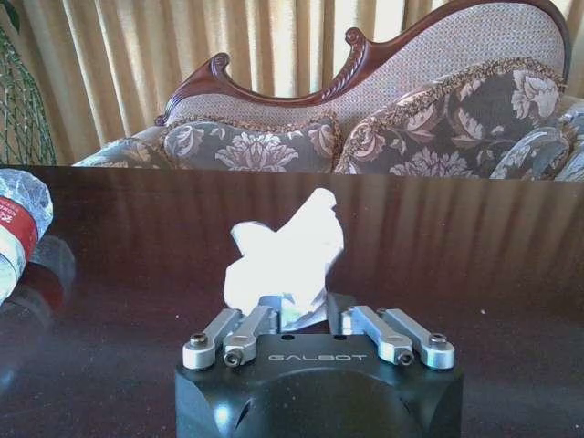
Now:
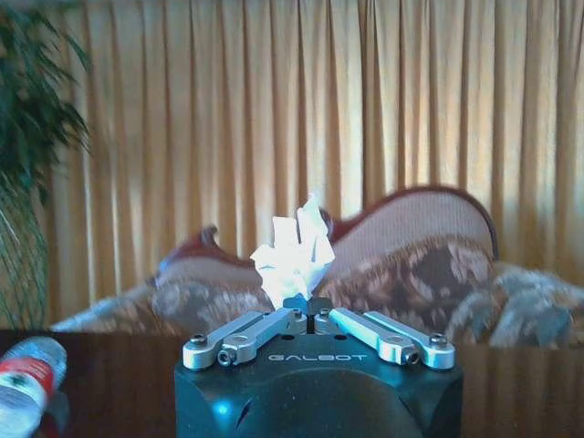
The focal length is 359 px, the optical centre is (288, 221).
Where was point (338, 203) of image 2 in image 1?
[373, 22]
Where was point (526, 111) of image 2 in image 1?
out of view
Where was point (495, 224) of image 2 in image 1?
[563, 50]
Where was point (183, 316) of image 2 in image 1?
[199, 156]
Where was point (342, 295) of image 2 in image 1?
[377, 133]
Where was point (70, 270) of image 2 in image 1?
[72, 111]
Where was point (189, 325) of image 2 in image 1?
[206, 164]
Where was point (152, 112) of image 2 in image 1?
out of view
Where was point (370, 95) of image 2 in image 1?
out of view
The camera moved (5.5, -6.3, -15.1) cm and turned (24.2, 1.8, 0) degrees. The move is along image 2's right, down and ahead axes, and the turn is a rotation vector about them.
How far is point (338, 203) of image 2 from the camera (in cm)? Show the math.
In image 1: (373, 22)
Lens distortion: small
With the camera's turn undone = (373, 22) rotated by (-24.2, -1.8, 0) degrees = (351, 191)
Disparity in x = 351 − 338 = 13 px
Pixels from centre = 351 − 288 = 63 px
Depth = (focal length × move right − pixels from centre × move ahead) ÷ disparity = (359 × 5.5 − 63 × (-15.1)) ÷ 13 = (1974.5 − (-951.3)) ÷ 13 = 2925.8 ÷ 13 = 225.1 cm
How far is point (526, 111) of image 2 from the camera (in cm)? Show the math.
In image 1: out of view, so can't triangulate
Depth ≈ 212.0 cm
